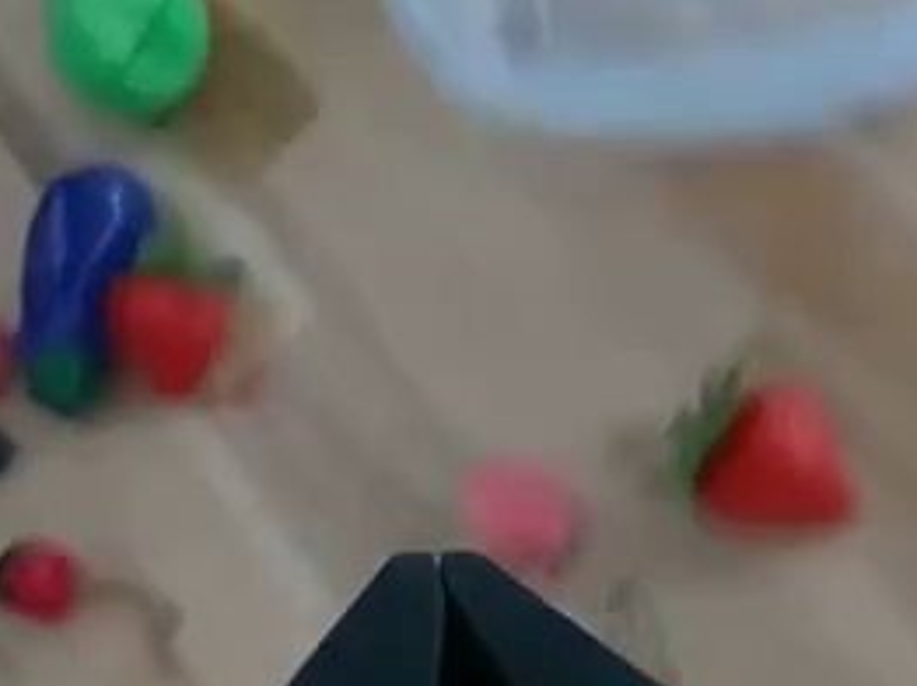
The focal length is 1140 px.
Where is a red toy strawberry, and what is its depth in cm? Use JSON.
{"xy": [757, 442], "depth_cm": 23.6}
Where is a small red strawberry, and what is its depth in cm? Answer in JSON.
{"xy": [33, 572], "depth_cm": 31.3}
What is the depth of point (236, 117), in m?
0.351
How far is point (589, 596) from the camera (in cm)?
26.9
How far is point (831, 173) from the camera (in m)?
0.275
